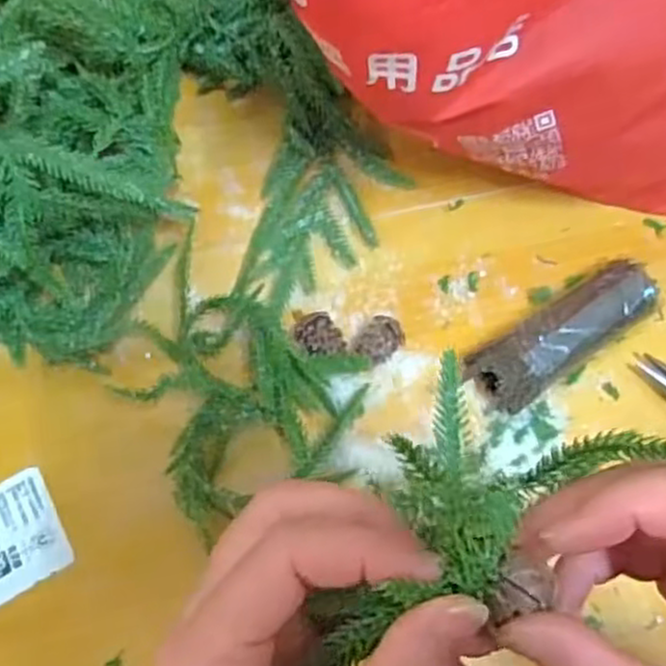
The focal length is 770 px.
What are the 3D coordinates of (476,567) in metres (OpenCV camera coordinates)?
(0.035, 0.056, 0.182)

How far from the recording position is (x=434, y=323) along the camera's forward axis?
436 mm

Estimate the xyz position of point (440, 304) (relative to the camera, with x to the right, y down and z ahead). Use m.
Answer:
(0.063, -0.017, 0.440)

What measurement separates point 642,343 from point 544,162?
115mm

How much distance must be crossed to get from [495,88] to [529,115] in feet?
0.091

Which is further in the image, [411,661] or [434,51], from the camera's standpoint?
[434,51]

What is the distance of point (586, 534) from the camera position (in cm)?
17.8

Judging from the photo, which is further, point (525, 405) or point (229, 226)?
point (229, 226)

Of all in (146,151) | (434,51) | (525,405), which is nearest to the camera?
(434,51)

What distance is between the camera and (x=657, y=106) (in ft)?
1.244

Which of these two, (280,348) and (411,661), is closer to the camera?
(411,661)

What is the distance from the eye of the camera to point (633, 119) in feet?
1.256

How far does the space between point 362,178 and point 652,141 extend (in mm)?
173

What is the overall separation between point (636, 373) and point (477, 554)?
0.872 ft

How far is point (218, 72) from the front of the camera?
507mm

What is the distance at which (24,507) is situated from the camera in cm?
41.2

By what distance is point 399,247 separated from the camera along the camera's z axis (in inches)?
17.97

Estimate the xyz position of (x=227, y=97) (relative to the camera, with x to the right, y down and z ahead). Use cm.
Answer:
(-6.9, -15.7, 51.9)

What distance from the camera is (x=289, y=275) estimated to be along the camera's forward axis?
44.7 cm

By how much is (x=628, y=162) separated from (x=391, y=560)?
1.011 feet

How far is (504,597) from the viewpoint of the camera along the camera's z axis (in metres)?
0.188

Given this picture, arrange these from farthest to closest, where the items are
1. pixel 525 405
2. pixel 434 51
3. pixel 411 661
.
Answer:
pixel 525 405 > pixel 434 51 > pixel 411 661
